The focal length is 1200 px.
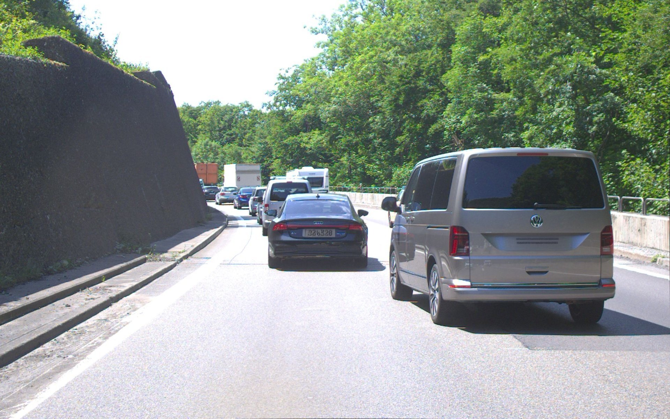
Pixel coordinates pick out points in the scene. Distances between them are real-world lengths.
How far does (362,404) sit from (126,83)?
24411 mm

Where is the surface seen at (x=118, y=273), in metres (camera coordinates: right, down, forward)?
(-3.36, 1.06, 18.78)

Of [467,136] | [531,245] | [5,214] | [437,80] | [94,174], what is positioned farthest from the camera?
[437,80]

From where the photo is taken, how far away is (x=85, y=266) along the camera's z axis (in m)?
19.0

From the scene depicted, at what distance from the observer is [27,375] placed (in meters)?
9.58

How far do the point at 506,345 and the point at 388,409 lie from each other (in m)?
3.69

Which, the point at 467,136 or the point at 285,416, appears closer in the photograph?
the point at 285,416

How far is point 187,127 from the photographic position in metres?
48.8

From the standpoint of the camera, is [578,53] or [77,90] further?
[578,53]

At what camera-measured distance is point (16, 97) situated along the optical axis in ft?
59.9

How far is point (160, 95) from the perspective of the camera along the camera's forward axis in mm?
39665

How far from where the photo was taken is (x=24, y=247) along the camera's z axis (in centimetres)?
1611

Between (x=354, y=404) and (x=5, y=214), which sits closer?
(x=354, y=404)

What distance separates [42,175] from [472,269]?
28.7ft

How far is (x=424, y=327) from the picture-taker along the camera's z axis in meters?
13.0

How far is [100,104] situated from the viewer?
1017 inches

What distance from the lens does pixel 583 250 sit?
39.6 ft

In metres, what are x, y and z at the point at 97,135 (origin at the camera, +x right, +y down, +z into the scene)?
(-4.79, -1.41, 24.34)

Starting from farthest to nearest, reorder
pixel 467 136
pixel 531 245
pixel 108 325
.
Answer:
pixel 467 136 → pixel 108 325 → pixel 531 245

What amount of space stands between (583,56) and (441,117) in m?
33.8

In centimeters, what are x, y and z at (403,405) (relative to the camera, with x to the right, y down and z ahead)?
(49, 138, 830)

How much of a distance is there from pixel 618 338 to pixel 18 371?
600cm

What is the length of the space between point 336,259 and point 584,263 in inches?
393
